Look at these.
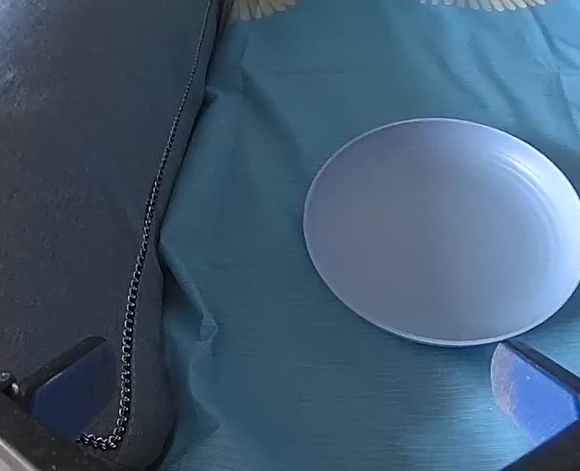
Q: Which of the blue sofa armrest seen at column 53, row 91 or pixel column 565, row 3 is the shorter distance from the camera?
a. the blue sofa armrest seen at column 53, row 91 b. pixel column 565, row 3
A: a.
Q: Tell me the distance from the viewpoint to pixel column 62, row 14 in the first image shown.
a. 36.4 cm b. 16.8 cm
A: a.
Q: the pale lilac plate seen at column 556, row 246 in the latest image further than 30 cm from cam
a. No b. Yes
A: b.
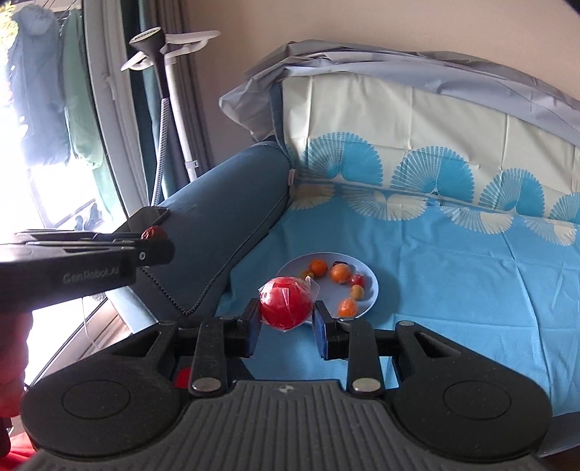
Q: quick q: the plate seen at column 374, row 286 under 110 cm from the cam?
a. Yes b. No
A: a.
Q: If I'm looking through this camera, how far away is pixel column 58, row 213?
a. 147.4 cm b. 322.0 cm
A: a.
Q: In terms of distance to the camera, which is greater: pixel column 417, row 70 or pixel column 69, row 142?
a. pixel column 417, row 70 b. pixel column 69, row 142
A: b.
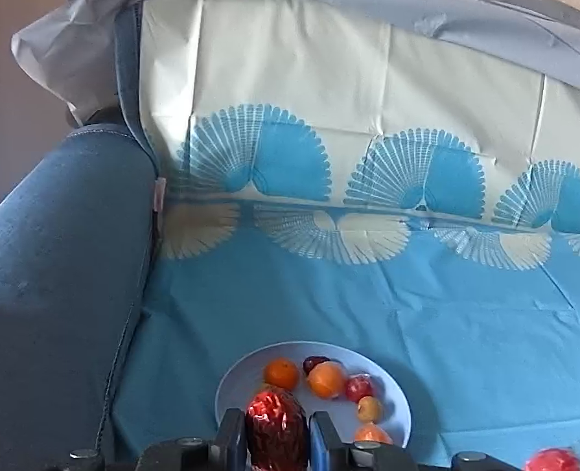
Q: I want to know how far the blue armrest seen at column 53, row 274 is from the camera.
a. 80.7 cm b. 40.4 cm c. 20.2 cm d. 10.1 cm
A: b.
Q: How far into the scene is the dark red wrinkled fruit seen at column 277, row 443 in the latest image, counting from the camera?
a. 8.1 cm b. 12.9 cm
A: b.
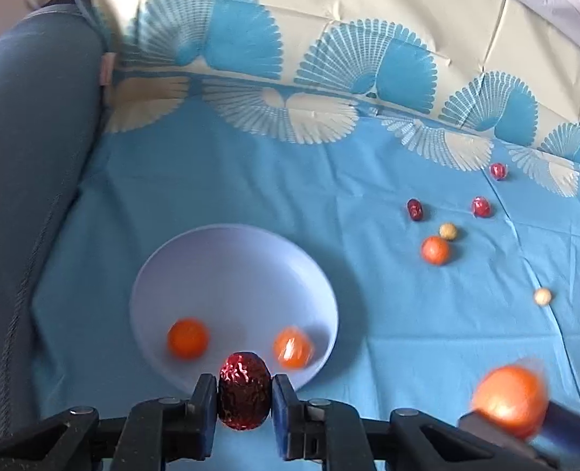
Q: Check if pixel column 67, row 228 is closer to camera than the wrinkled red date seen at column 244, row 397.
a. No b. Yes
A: a.
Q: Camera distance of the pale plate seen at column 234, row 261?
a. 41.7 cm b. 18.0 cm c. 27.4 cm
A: a.
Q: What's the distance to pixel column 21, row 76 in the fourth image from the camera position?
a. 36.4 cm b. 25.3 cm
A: a.
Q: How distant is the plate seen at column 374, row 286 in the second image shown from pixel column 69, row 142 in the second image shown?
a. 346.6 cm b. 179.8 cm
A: b.
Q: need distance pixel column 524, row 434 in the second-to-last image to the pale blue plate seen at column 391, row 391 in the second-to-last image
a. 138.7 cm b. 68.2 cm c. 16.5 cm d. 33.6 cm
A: c.
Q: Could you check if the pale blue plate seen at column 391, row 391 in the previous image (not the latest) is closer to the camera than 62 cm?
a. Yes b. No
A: a.
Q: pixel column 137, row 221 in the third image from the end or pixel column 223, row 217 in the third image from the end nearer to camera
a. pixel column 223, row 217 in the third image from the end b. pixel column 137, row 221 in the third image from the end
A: b.
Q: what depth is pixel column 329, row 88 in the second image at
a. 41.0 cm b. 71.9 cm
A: b.
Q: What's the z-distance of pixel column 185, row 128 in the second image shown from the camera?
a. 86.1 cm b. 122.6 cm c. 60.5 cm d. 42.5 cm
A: a.
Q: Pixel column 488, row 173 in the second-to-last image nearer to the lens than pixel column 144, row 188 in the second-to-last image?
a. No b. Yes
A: a.
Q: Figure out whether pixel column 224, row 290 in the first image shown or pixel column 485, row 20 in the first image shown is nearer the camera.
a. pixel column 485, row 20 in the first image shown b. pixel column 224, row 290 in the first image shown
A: b.
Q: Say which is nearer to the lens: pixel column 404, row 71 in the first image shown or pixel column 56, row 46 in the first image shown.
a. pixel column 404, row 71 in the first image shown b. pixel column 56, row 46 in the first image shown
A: b.
